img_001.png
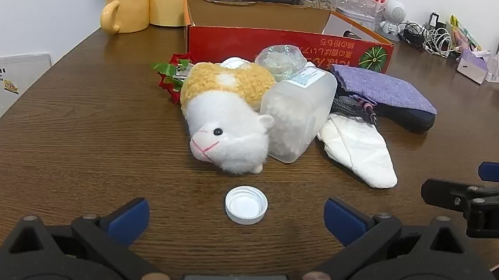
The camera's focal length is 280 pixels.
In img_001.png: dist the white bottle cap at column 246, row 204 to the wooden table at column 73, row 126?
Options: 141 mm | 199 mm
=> 199 mm
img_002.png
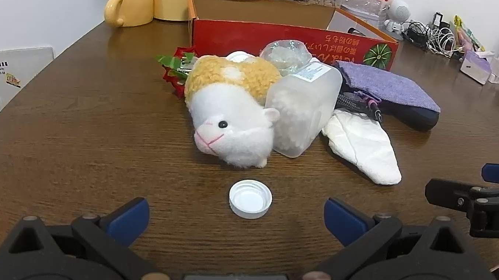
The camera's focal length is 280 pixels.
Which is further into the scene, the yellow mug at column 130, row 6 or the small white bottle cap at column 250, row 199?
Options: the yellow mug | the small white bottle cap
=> the yellow mug
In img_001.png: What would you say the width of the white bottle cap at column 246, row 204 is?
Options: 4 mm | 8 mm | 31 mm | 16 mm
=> 31 mm
